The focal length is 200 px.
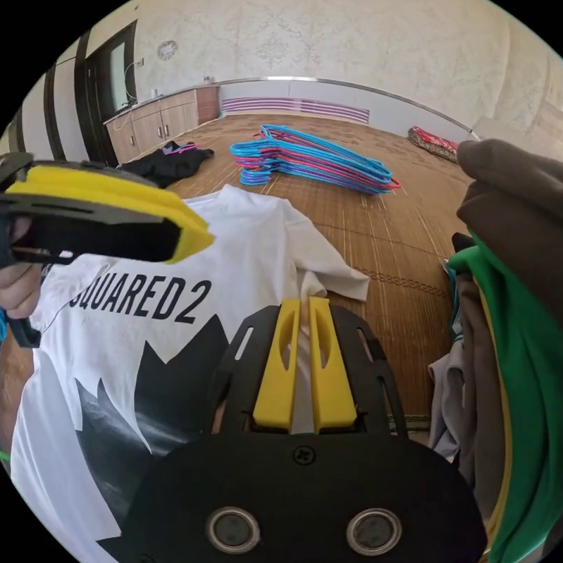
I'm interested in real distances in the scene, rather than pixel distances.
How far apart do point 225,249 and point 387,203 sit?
34.8cm

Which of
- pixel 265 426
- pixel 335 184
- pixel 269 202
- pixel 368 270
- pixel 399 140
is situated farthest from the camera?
pixel 399 140

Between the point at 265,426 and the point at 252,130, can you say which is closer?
the point at 265,426

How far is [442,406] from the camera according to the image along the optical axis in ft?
0.394

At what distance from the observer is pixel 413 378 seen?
155mm

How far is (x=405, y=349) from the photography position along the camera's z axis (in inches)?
6.92

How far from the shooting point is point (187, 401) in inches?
5.33

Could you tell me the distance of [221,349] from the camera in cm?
16.6

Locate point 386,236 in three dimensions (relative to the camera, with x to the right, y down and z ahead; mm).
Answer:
(172, -79, 297)

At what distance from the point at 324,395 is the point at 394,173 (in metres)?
0.697

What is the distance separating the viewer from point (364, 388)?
0.061m

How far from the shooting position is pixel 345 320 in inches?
3.68

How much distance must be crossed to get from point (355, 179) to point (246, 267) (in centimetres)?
29.2

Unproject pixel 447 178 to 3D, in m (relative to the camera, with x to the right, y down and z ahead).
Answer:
(0.731, -0.499, 0.634)

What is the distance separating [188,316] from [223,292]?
0.044 m

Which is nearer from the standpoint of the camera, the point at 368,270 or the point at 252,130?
the point at 368,270

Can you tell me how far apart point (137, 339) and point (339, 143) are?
910 millimetres

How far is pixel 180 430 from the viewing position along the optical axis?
0.119m

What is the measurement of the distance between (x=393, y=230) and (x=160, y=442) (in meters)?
0.422

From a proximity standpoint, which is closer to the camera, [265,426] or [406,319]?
[265,426]

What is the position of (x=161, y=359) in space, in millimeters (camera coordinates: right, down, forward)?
(-114, 69, 159)

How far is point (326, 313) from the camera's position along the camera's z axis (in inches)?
3.98

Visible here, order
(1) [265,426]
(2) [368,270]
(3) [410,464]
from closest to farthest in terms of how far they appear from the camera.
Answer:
(3) [410,464], (1) [265,426], (2) [368,270]
